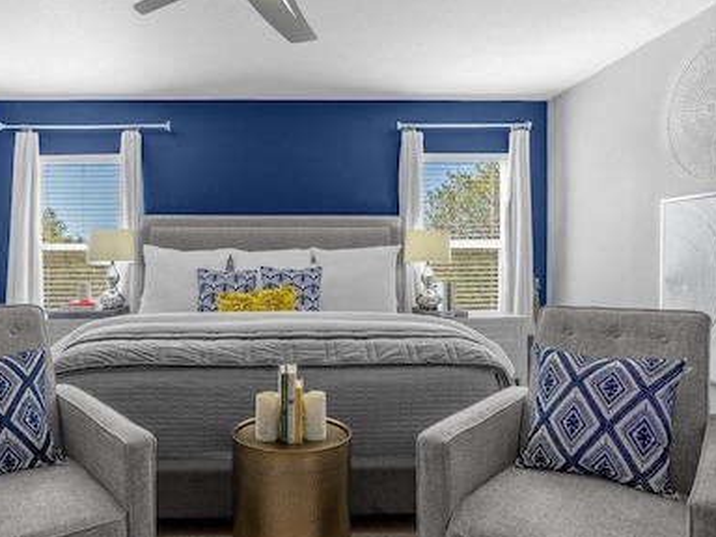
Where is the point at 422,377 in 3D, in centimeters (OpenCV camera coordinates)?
(24, 43, 250)

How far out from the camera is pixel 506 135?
5397 millimetres

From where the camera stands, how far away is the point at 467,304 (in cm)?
542

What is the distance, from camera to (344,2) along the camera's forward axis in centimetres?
326

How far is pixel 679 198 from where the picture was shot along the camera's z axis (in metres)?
3.82

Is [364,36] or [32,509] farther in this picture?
[364,36]

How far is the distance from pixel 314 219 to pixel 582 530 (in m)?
3.58

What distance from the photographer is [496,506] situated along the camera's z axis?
1652mm

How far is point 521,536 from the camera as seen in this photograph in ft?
5.05

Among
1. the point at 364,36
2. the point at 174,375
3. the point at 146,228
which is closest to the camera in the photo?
the point at 174,375

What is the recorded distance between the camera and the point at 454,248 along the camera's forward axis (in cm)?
539

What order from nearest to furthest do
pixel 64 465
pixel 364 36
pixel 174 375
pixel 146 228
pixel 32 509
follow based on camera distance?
pixel 32 509 → pixel 64 465 → pixel 174 375 → pixel 364 36 → pixel 146 228

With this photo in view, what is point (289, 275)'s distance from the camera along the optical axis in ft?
13.0

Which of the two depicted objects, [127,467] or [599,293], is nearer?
[127,467]

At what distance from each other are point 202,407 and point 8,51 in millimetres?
2829

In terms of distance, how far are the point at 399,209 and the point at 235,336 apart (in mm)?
2871

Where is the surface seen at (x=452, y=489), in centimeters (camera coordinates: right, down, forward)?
(24, 58, 167)

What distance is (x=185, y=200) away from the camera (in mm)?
4959

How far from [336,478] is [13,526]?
2.99 feet

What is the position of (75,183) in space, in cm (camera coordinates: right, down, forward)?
(-235, -70, 493)

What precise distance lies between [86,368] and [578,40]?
3.41 meters

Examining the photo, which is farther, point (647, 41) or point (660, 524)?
point (647, 41)

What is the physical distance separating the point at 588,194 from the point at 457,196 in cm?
100
